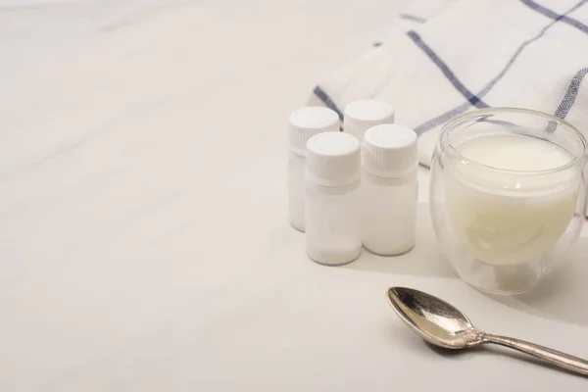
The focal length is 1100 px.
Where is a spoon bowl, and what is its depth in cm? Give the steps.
Position in the image: (433, 318)
Edge pixels: (388, 292), (477, 343)
Size in the image = √((477 − 388)² + (343 − 292)²) = 103 px
True size ≈ 5.0 cm
Distance = focal length × true size ÷ size in the image = 1100 × 5.0 ÷ 103 = 53.4 cm
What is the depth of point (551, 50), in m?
0.655
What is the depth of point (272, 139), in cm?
71.5
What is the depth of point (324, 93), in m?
0.697
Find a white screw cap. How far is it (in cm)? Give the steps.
Position in the image: (333, 159)
Edge pixels: (307, 159), (360, 159)
Size in the image = 360 − 307 = 53 px
True size ≈ 2.7 cm
Distance = focal length × true size ÷ size in the image = 1100 × 2.7 ÷ 53 = 56.0 cm
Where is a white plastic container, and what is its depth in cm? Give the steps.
Position in the image: (333, 198)
Edge pixels: (333, 132), (333, 265)
Size in the image = 265 − 132 = 133 px
True size ≈ 6.9 cm
Distance = focal length × true size ÷ size in the image = 1100 × 6.9 ÷ 133 = 57.1 cm
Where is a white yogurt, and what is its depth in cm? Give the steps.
Position in the image: (510, 197)
Edge pixels: (447, 206), (578, 187)
Size in the image = √((578 − 447)² + (206 − 187)²) = 132 px
True size ≈ 6.6 cm
Distance = focal length × true size ÷ size in the image = 1100 × 6.6 ÷ 132 = 55.0 cm
